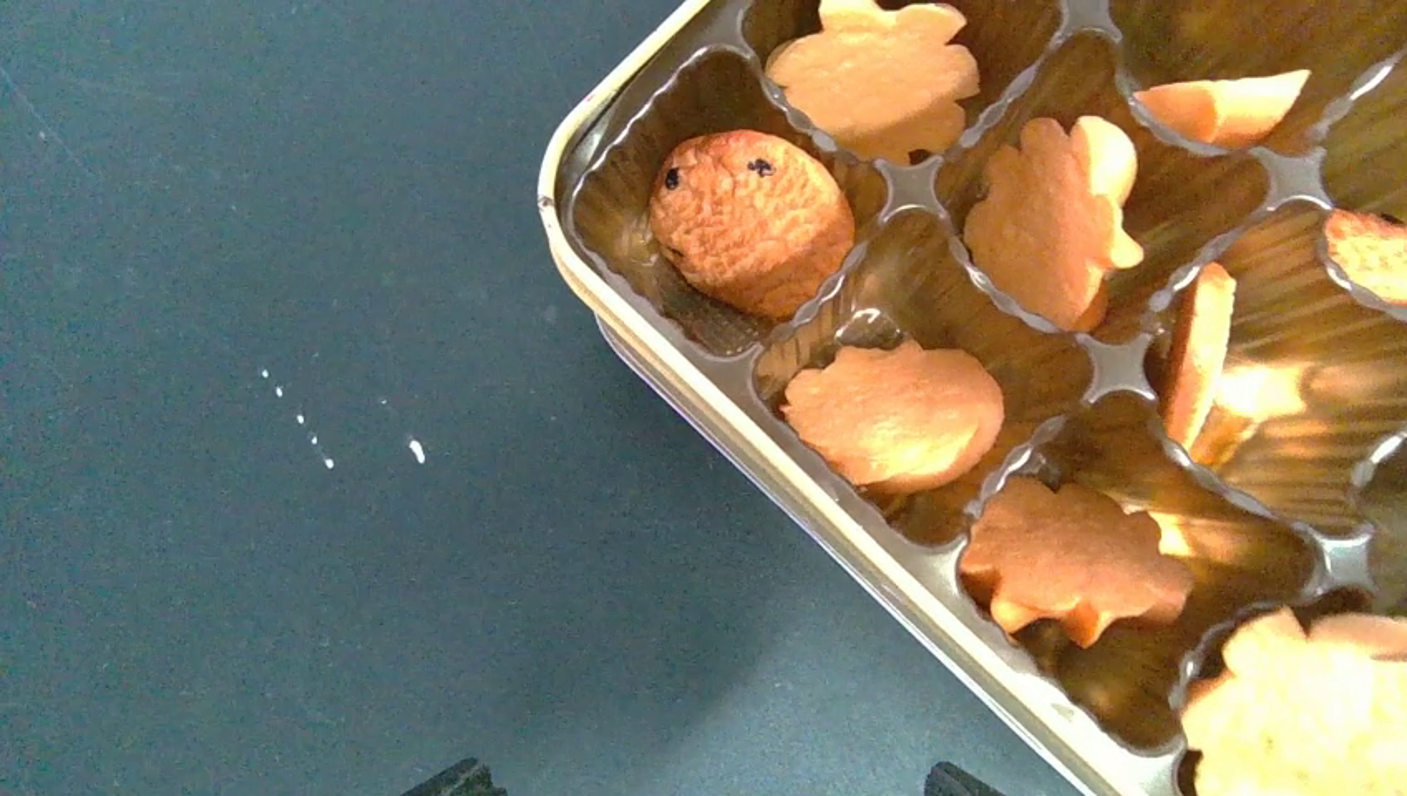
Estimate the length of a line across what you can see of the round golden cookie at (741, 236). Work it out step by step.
Actual size ≈ 3.2 cm
Edges: (712, 295), (789, 143)
Size in the image = √((789 − 712)² + (295 − 143)²) = 170 px
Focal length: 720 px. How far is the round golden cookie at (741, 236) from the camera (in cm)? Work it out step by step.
Depth = focal length × actual size / size in the image = 720 × 3.2 / 170 = 13.6 cm
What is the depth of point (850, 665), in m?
0.157
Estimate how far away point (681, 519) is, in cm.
16.1
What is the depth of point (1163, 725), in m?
0.107
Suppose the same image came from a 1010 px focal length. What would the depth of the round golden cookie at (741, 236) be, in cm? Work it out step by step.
Depth = focal length × actual size / size in the image = 1010 × 3.2 / 170 = 19.0 cm
